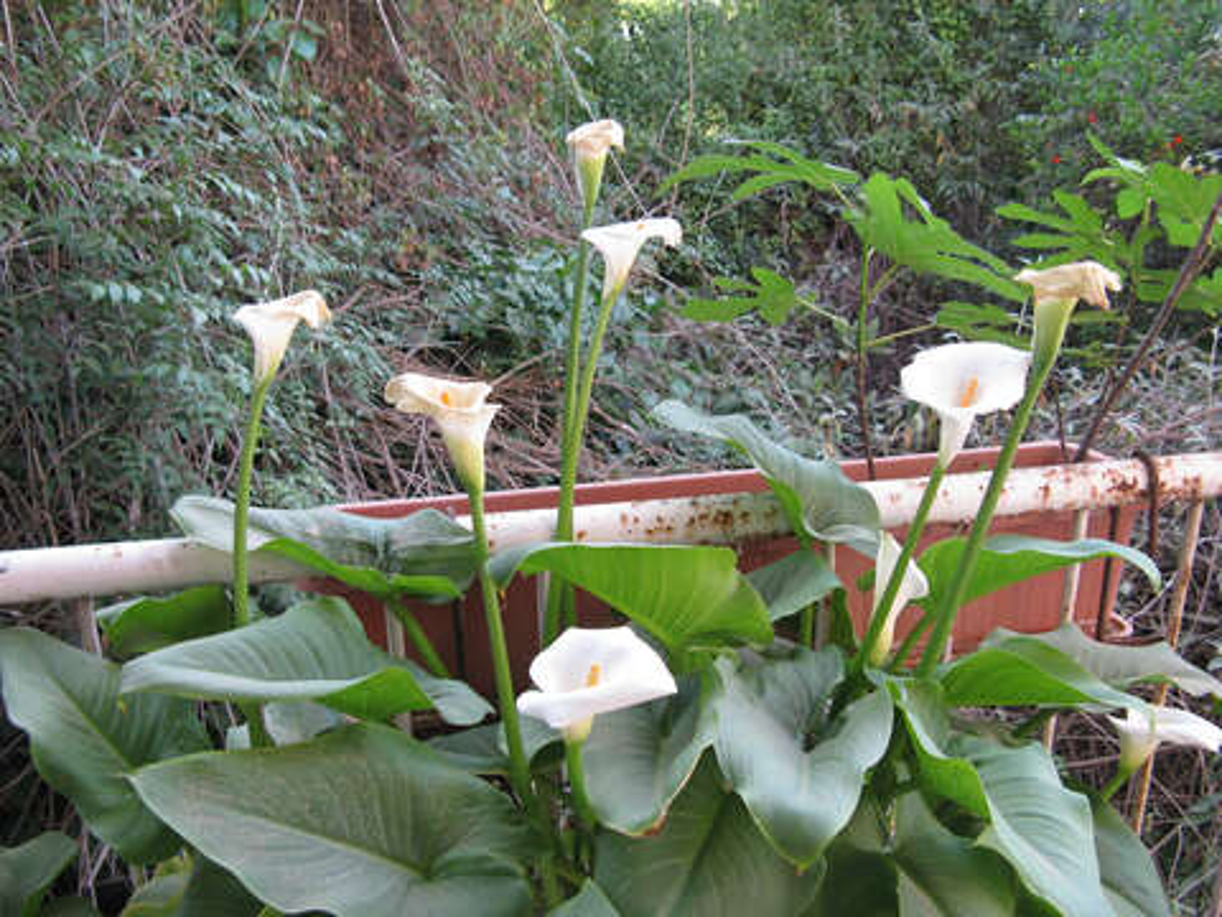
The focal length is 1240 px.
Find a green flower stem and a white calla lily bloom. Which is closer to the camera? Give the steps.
Green flower stem: pixel (568, 419), depth ≈ 106.3 cm
White calla lily bloom: pixel (594, 678), depth ≈ 89.0 cm
Depths: 89.0 < 106.3
Closer to the camera: white calla lily bloom
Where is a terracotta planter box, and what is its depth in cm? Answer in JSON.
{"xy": [968, 627], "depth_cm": 133.8}
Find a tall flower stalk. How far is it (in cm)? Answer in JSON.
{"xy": [586, 182], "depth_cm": 106.8}
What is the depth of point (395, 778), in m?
0.972
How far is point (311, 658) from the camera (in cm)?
101.3
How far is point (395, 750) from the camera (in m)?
0.978
